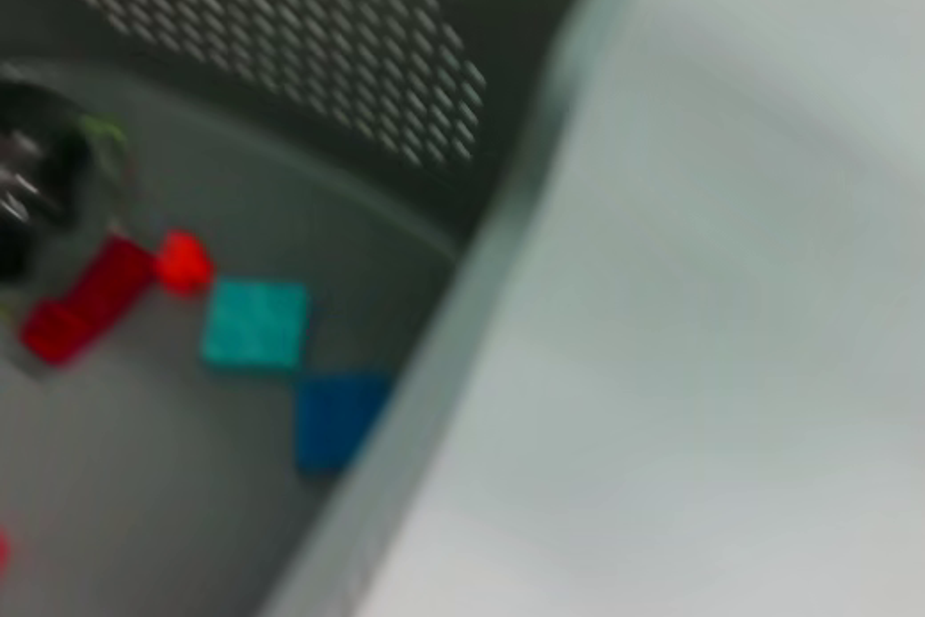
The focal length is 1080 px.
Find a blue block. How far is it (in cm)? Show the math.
Location: (255, 317)
Opposite edges: (206, 322), (304, 328)
Span in the image = sqrt((304 - 206)^2 + (328 - 322)^2) = 98 px
Physical span: about 3.2 cm
Depth = focal length * physical span / span in the image = 1080 * 3.2 / 98 = 35.3 cm
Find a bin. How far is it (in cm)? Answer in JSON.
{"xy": [338, 93], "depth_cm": 38.4}
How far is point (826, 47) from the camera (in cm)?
49.5
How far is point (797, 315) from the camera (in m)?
0.425
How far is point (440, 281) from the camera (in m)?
0.402
